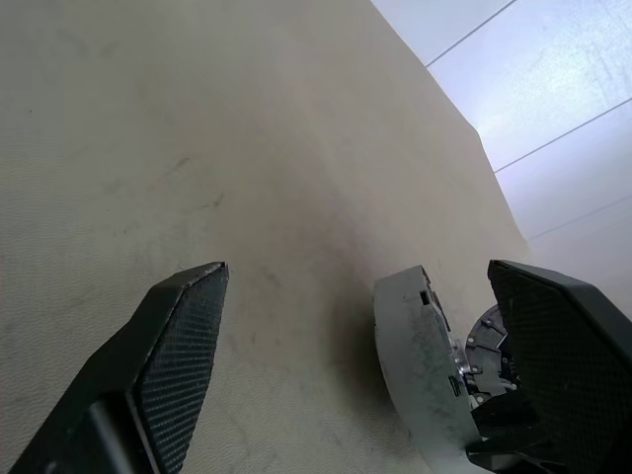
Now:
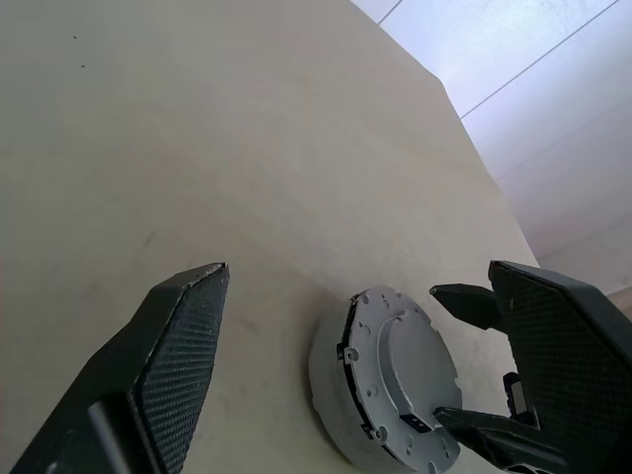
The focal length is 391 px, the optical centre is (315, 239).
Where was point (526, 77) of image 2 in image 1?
[562, 142]
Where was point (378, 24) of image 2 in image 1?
[426, 66]
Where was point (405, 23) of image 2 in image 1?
[453, 71]
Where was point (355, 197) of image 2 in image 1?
[395, 222]
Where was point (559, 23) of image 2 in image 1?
[601, 95]
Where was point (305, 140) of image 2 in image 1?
[355, 157]
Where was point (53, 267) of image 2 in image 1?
[111, 221]
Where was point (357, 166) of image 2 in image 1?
[399, 193]
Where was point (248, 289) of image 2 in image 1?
[289, 288]
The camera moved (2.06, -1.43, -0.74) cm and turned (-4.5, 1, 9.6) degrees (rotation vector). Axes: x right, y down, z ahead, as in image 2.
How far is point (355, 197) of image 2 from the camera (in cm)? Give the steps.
In image 1: (395, 222)
Lens distortion: small
With the camera's turn undone = (395, 222) rotated by (4.5, -1, -9.6) degrees = (382, 179)
Disparity in x = 382 − 355 = 27 px
Pixels from centre = 382 − 315 = 67 px
Depth = (focal length × move right − pixels from centre × move ahead) ÷ disparity = (391 × 2.06 − 67 × (-0.74)) ÷ 27 = (805.46 − (-49.58)) ÷ 27 = 855.04 ÷ 27 = 31.7 cm
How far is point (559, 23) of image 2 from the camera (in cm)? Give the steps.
In image 1: (601, 95)
Lens distortion: too large to triangulate
Estimated depth ≈ 83.1 cm
